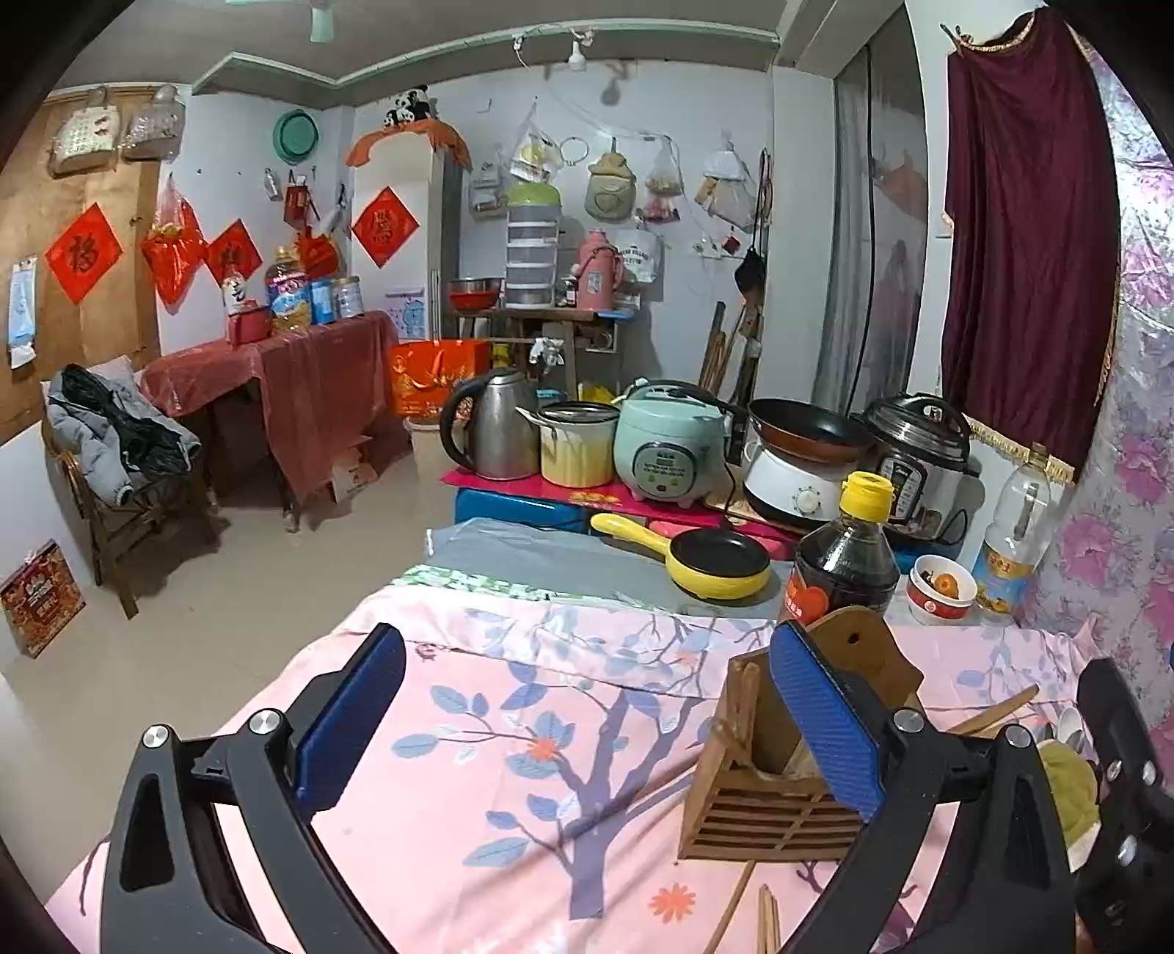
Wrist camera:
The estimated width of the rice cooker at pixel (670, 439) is 20.4cm.
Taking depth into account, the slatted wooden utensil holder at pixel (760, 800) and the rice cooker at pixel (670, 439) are 63.3cm apart.
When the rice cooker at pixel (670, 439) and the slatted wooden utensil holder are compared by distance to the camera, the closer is the slatted wooden utensil holder.
